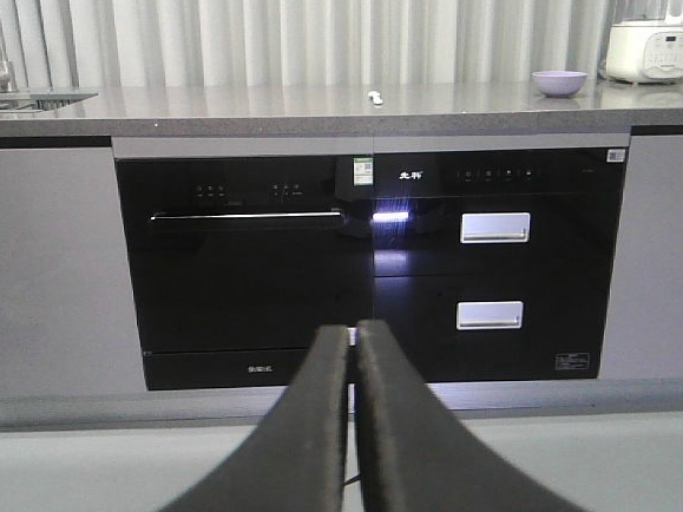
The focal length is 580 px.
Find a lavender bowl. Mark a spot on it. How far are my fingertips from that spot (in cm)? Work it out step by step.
Where the fingertips would meet: pixel (349, 359), depth ≈ 12.0 cm
Lavender bowl: pixel (560, 81), depth ≈ 144.1 cm
Ahead = object depth - fingertip depth = 144.1 - 12.0 = 132.1 cm
Right of the fingertips ≈ 52.2 cm
Down from the fingertips ≈ -35.4 cm
Total distance = sqrt(ahead^2 + right^2 + down^2) = sqrt(132.1^2 + 52.2^2 + (-35.4)^2) = 146.4 cm
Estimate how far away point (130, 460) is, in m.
1.42
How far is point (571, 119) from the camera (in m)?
1.30
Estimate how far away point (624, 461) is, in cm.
139.9
